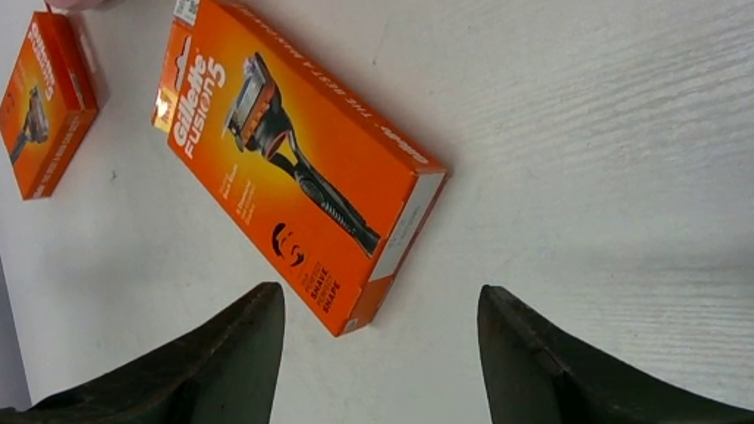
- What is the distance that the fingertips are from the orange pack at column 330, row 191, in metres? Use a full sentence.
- Measured from the fingertips, the orange pack at column 330, row 191 is 0.121 m away.
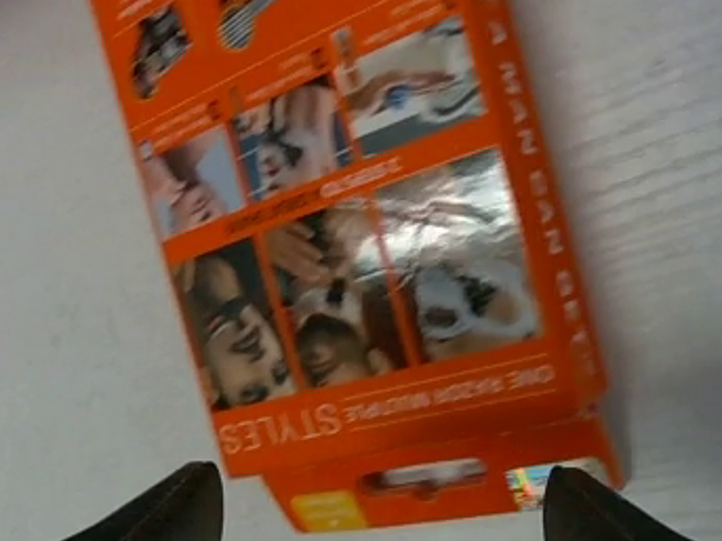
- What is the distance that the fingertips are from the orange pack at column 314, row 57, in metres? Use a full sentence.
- Measured from the fingertips, the orange pack at column 314, row 57 is 0.092 m away.
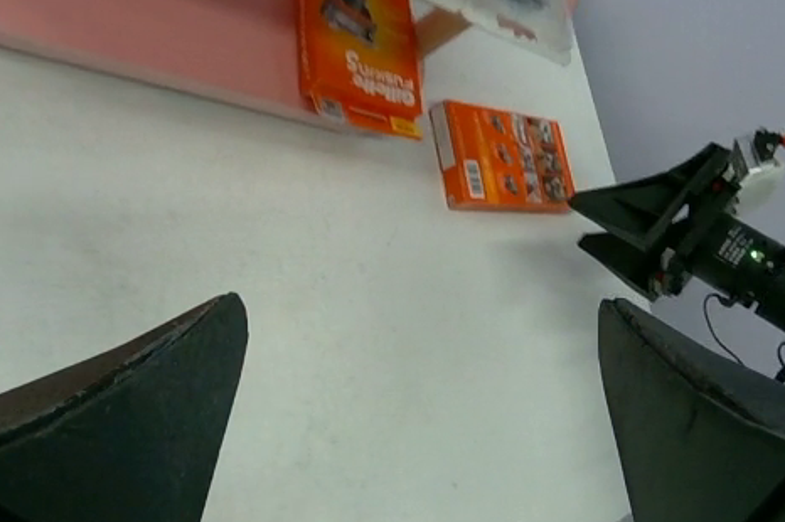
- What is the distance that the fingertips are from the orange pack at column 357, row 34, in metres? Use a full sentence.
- Measured from the fingertips, the orange pack at column 357, row 34 is 0.394 m away.
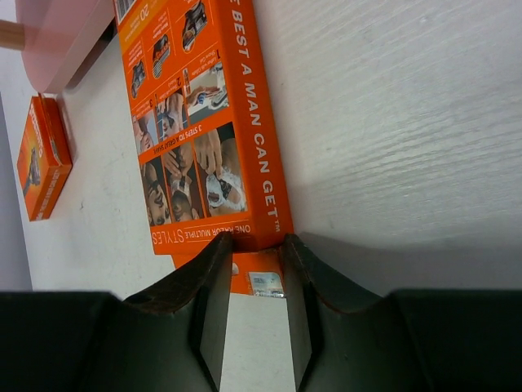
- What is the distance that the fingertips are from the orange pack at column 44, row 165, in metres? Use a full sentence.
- Measured from the fingertips, the orange pack at column 44, row 165 is 0.353 m away.
